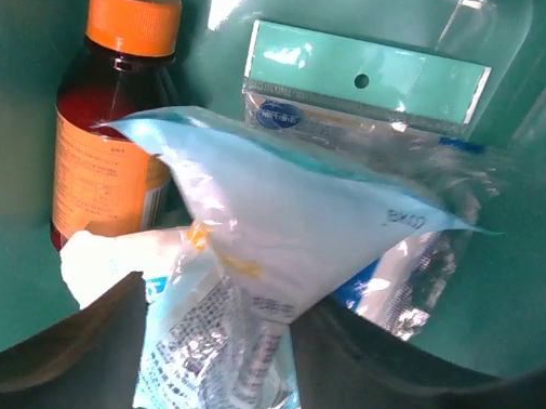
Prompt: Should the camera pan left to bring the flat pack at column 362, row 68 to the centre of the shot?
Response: no

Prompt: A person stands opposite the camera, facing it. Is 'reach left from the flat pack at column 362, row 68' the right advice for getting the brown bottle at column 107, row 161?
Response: no

